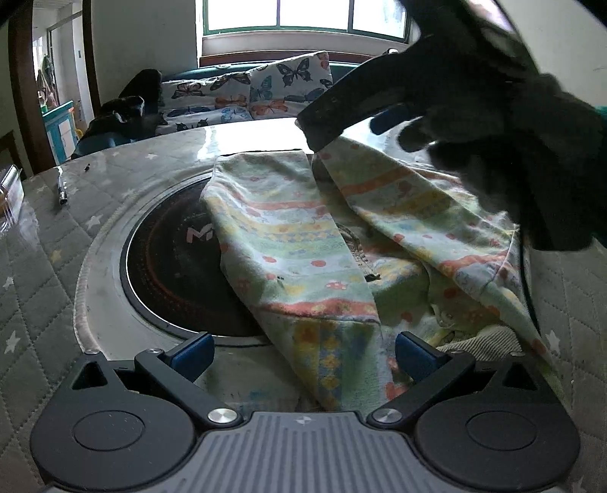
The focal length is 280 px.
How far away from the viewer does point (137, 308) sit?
6.63 inches

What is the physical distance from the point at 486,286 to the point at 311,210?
15.1 centimetres

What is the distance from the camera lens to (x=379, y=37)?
204.2cm

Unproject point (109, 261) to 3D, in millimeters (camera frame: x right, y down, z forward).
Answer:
(-167, -5, 200)

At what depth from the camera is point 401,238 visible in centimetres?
19.1

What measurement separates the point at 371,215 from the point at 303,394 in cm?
15.2

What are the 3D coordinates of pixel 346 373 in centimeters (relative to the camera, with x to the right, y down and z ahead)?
(2.1, 5.0, 12.5)

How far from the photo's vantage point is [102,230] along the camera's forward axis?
229 mm

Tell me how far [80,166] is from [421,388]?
0.57 metres

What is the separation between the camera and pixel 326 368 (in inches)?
4.97

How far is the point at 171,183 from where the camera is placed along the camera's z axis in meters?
0.29

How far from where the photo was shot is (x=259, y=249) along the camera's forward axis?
0.18 meters

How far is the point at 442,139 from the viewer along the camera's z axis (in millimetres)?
127

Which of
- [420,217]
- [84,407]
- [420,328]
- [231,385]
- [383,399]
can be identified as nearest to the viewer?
[84,407]

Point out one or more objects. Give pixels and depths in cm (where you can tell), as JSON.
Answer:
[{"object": "garment", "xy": [296, 266], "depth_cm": 17.9}, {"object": "round hob", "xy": [171, 266], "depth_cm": 20.0}, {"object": "counter", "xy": [46, 273]}]

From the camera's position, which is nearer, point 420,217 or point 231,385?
point 231,385

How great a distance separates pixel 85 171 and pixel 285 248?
406mm
